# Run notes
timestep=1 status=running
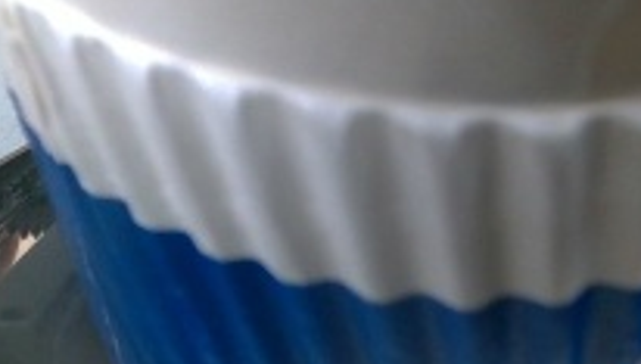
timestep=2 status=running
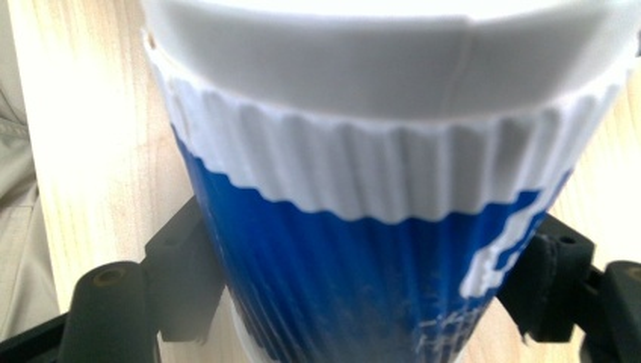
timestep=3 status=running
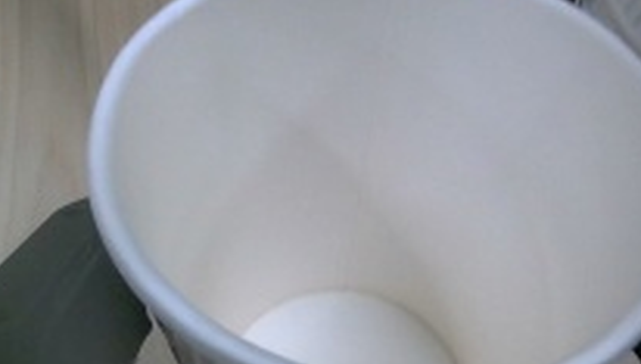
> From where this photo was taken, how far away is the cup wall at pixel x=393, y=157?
12.3 centimetres
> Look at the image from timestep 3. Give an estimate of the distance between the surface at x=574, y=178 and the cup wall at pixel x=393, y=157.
3.7 centimetres
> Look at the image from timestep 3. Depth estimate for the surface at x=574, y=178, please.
9.3 centimetres
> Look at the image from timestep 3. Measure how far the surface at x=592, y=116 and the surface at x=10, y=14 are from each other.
19.1 centimetres
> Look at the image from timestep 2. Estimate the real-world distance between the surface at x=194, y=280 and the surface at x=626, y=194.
25.2 centimetres
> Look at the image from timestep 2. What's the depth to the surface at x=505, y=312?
19.4 centimetres
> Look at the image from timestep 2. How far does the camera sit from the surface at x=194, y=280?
7.4 centimetres
